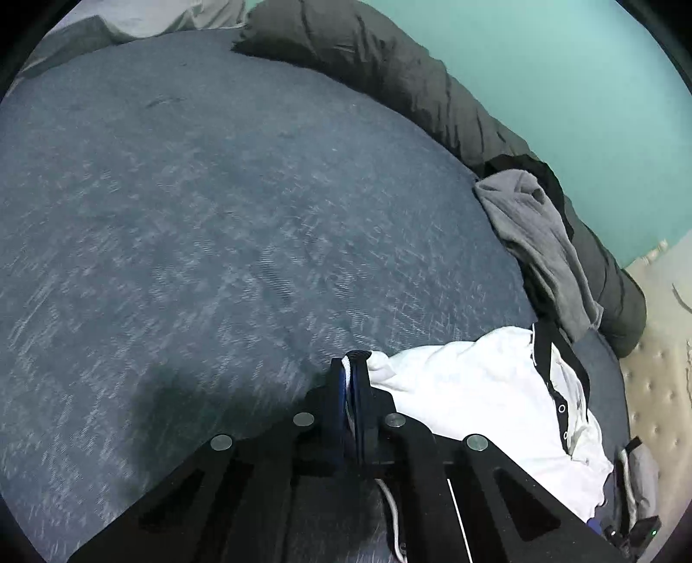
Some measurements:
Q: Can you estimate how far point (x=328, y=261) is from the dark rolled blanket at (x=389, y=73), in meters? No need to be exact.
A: about 0.51 m
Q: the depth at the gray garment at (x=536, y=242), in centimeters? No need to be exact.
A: about 42 cm
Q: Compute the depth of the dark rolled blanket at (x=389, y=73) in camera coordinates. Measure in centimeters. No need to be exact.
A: about 42 cm
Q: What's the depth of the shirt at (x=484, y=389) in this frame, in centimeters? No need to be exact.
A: about 19 cm
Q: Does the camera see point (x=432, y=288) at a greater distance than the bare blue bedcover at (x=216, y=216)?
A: yes
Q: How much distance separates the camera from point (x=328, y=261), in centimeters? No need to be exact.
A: about 19 cm
